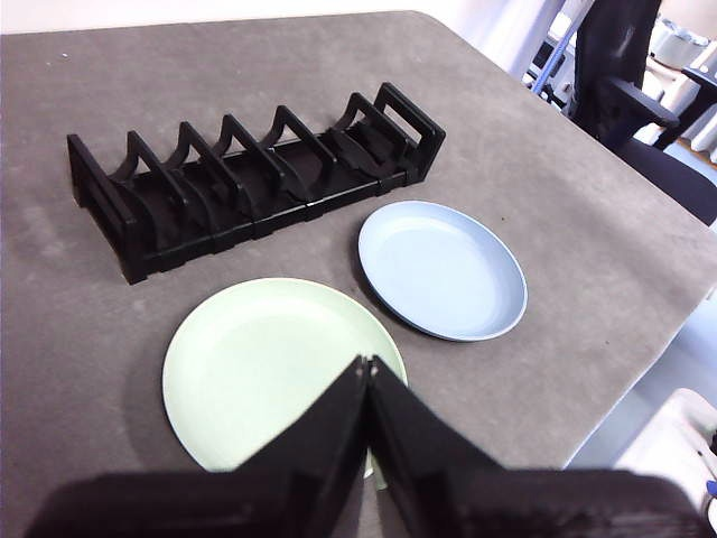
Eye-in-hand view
estimated depth of the spot at pixel <247, 99>: 27.2 in
camera-nearest of the spot at pixel <434, 53> and the spot at pixel <128, 45>: the spot at pixel <128, 45>
measured depth of the spot at pixel <308, 61>: 31.9 in
which farther the spot at pixel <505, 57> or the spot at pixel <340, 401>: the spot at pixel <505, 57>
dist the spot at pixel <505, 57> to the spot at pixel <308, 61>: 36.0 in
the spot at pixel <568, 275> depth: 25.8 in
